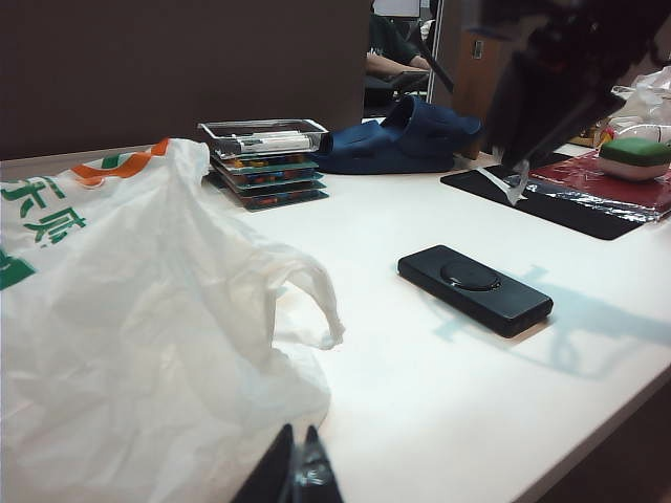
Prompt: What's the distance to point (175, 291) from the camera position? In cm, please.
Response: The camera sees point (175, 291) at a depth of 25.9 centimetres.

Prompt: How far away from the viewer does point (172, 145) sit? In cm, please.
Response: The image puts point (172, 145) at a depth of 27.5 centimetres.

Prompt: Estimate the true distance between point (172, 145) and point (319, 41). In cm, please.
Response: The distance from point (172, 145) to point (319, 41) is 64.6 centimetres.

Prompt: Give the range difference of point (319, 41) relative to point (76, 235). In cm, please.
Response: The distance from the camera to point (319, 41) exceeds that to point (76, 235) by 60.2 centimetres.

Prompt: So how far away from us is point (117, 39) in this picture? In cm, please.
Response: The camera depth at point (117, 39) is 65.6 centimetres.

